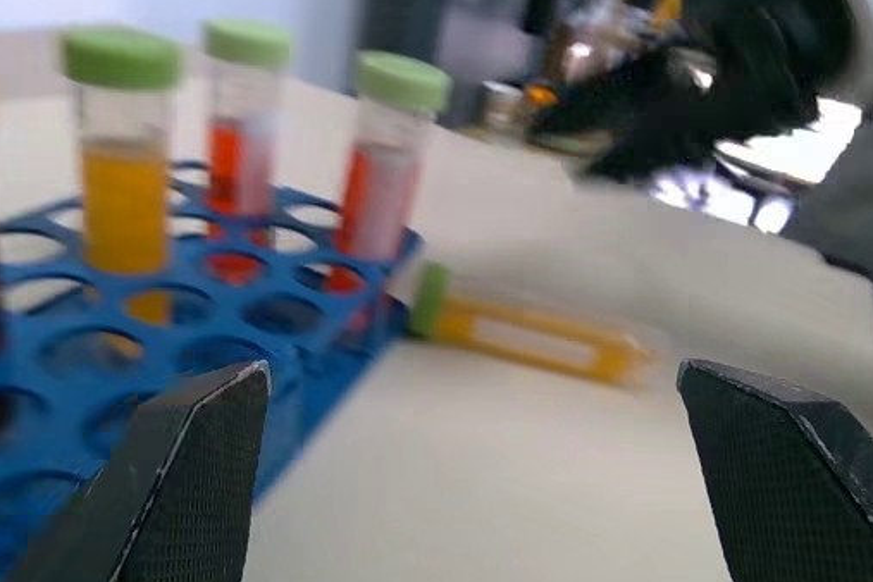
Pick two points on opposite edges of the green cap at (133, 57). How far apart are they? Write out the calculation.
Actual span ≈ 3.4 cm
Endpoints: (62, 57), (178, 57)
Apparent span = 178 - 62 = 116 px
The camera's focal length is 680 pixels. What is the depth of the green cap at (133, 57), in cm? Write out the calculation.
Depth = focal length × actual span / apparent span = 680 × 3.4 / 116 = 19.9 cm
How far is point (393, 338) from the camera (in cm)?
31.7
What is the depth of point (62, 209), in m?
0.27
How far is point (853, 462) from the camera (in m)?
0.07
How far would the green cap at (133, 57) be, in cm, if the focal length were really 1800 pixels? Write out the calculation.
Depth = focal length × actual span / apparent span = 1800 × 3.4 / 116 = 52.8 cm
